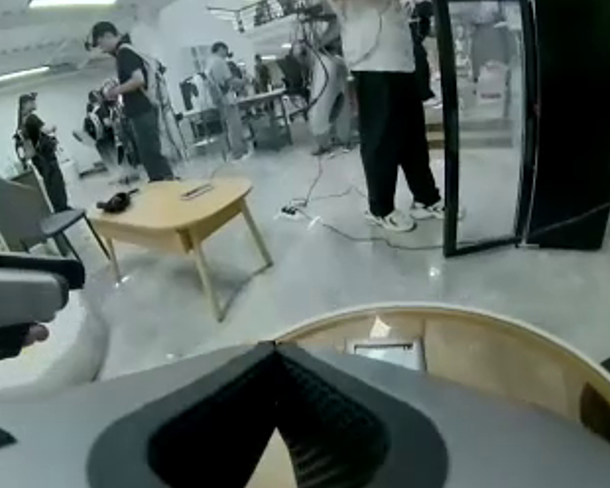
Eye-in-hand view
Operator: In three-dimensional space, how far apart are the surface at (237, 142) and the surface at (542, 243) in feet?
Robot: 11.5 ft
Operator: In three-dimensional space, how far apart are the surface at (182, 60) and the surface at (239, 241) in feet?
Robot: 13.7 ft
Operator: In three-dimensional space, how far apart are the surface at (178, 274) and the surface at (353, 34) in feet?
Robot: 5.0 ft
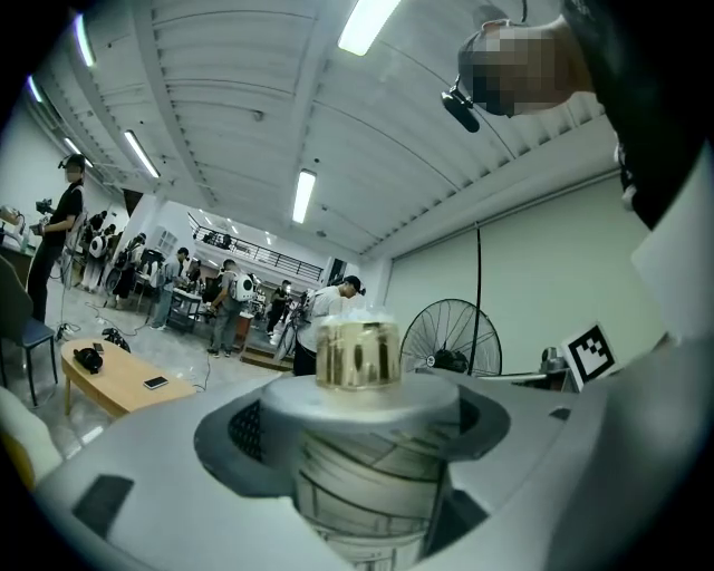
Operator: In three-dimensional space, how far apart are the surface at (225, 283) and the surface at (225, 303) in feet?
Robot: 1.1 ft
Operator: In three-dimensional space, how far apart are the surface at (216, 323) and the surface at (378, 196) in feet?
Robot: 10.6 ft
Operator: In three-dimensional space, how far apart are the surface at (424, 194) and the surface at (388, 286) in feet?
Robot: 5.6 ft
